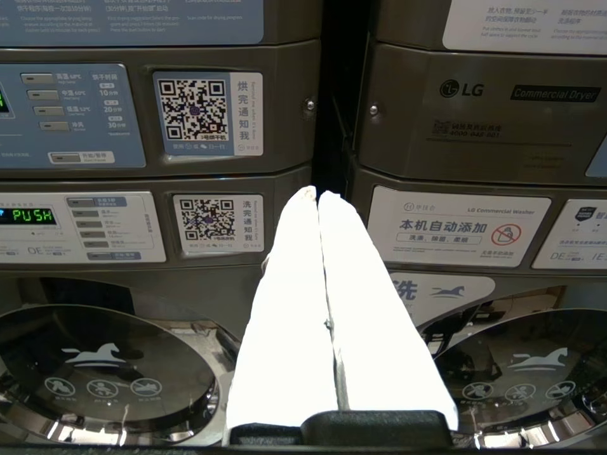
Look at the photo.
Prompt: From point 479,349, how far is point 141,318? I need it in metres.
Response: 0.519 m

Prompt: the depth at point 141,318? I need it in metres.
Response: 0.586 m

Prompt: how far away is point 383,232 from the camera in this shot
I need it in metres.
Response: 0.500 m

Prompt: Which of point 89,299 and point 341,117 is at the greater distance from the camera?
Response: point 89,299

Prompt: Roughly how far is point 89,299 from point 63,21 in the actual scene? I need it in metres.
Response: 0.365 m

